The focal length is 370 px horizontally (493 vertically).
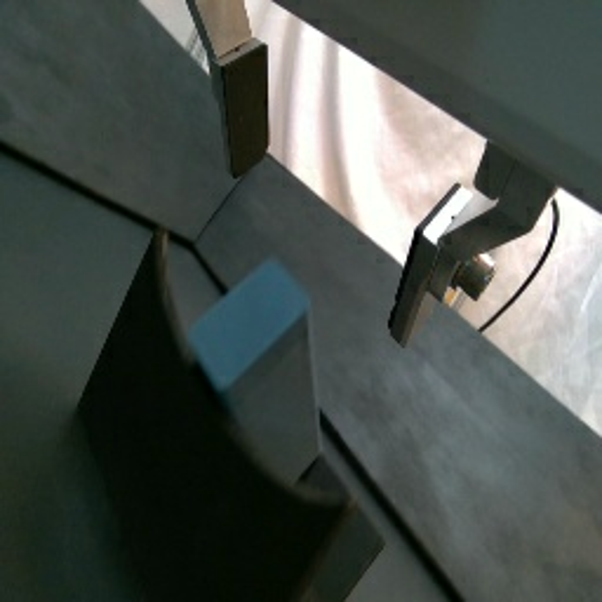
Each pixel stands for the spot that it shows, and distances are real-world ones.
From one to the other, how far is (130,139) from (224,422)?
0.380m

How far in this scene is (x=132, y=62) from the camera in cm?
43.2

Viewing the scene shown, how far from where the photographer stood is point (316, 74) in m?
0.744

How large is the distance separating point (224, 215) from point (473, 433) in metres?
0.375

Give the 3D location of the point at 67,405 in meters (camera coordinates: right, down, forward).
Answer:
(-0.106, 0.036, 0.170)

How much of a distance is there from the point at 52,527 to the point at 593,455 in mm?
418

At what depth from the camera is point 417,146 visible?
611mm

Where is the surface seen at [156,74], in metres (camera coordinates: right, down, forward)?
(-0.172, -0.216, 0.458)

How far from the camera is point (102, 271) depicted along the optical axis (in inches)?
11.26

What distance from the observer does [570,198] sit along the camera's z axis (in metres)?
0.477

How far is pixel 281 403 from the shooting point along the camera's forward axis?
15.1 cm

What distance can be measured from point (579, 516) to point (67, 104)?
0.546 m

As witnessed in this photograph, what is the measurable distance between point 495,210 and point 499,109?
28 mm

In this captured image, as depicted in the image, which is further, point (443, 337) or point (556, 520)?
point (443, 337)

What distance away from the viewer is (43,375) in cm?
17.3

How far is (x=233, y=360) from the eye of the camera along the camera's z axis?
0.126 m

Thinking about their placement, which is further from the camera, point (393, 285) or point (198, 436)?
point (393, 285)

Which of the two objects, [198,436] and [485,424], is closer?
[198,436]

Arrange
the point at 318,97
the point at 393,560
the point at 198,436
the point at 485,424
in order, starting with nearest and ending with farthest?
the point at 198,436 → the point at 393,560 → the point at 485,424 → the point at 318,97

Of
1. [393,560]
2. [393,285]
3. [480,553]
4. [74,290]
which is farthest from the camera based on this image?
[393,285]

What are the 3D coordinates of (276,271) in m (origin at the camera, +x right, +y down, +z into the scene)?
(-0.007, -0.009, 0.143)

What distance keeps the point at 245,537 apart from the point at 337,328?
0.306 metres

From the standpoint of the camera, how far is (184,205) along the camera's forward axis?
0.484 m
